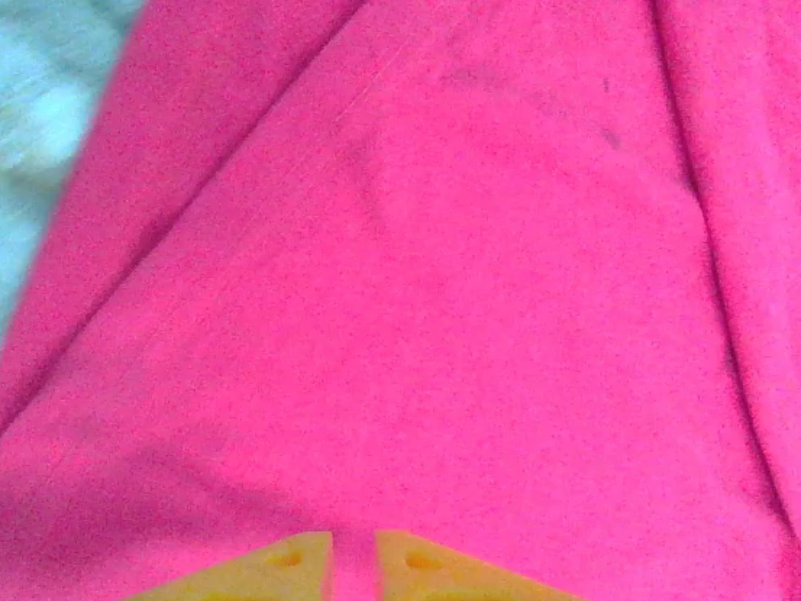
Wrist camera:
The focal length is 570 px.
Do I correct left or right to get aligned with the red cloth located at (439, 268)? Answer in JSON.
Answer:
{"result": "right"}
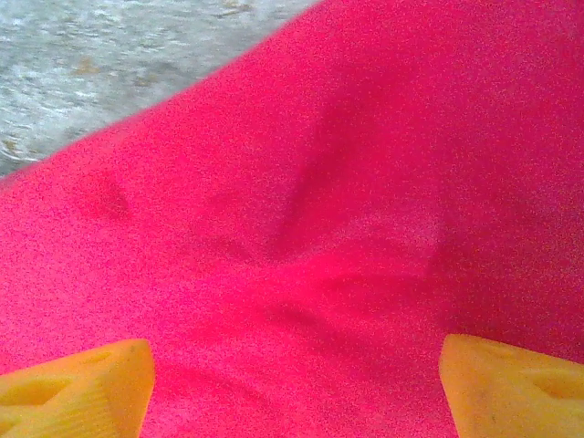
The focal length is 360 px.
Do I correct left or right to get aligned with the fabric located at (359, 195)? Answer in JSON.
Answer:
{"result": "right"}
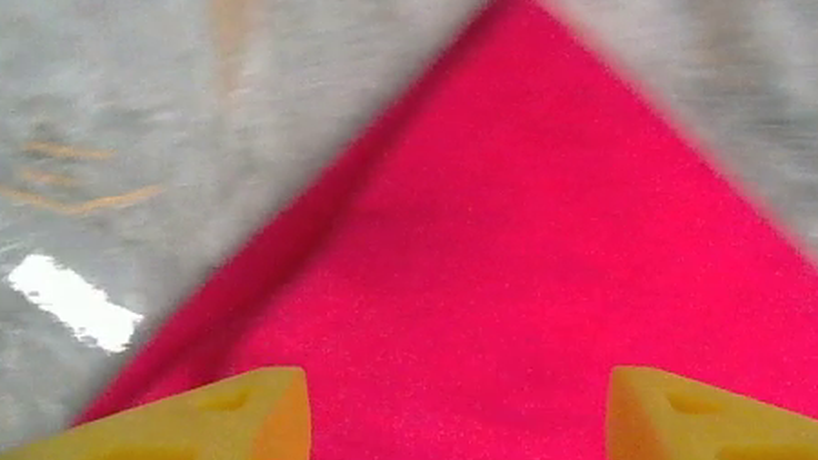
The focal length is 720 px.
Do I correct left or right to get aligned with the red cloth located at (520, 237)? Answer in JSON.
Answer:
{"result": "right"}
